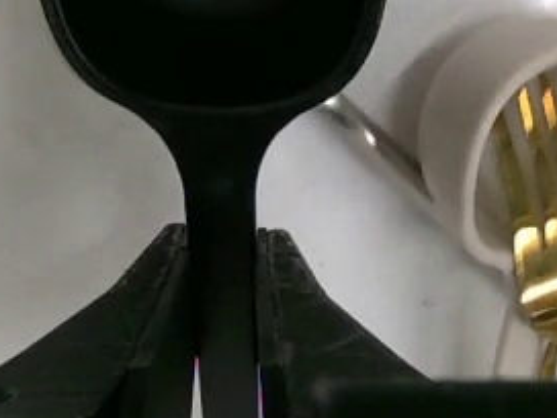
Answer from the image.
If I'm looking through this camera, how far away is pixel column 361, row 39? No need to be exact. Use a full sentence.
The distance from the camera to pixel column 361, row 39 is 11 cm.
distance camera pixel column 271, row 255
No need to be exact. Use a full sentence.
From the viewpoint of this photo, pixel column 271, row 255 is 12 cm away.
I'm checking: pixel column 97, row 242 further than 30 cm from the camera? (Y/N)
N.
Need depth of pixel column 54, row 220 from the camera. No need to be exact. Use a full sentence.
Pixel column 54, row 220 sits 16 cm from the camera.
